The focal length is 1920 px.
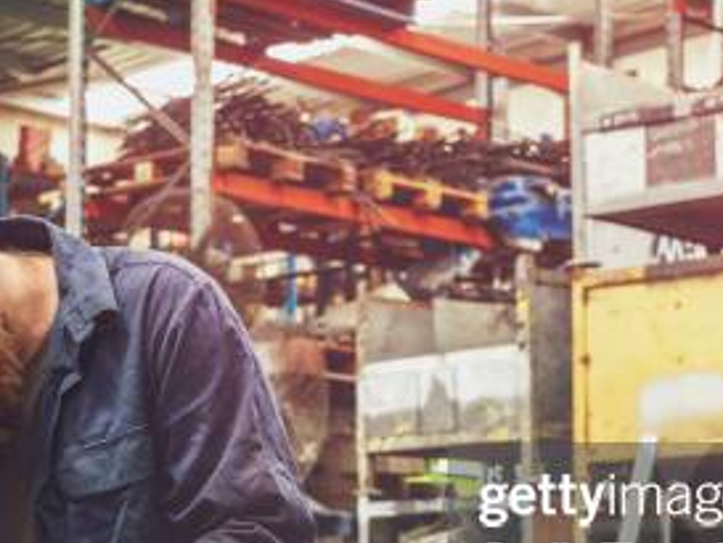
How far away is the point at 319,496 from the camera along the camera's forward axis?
37.2ft

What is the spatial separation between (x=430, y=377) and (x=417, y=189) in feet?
10.3

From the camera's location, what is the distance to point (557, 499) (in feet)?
29.3

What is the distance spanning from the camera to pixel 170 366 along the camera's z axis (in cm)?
266

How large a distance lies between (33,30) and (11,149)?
2.35 metres

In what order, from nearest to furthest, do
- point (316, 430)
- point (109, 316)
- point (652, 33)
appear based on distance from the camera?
point (109, 316) < point (316, 430) < point (652, 33)

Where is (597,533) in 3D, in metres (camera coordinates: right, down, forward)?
(1.08, 1.20, 8.79)

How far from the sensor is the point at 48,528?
2.71 meters

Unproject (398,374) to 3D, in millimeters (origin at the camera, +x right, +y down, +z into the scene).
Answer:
(183, 510, 9459)

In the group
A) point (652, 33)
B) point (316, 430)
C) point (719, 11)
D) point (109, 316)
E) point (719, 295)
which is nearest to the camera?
point (109, 316)

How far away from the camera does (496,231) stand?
12.7 meters

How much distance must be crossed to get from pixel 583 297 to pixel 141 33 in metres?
3.96

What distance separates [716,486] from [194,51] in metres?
3.46

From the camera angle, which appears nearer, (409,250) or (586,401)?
(586,401)

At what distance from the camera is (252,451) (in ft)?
8.48

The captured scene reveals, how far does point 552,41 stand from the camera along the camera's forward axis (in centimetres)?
1751

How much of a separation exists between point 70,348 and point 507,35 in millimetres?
15047

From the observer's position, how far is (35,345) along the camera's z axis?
2.68 metres

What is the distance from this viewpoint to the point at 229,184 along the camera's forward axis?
35.7 ft

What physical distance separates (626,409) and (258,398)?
5933 millimetres

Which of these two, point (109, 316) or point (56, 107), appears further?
point (56, 107)

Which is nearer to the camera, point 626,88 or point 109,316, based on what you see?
point 109,316

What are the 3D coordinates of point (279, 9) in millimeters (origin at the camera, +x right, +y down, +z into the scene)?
(-453, -1441, 10598)
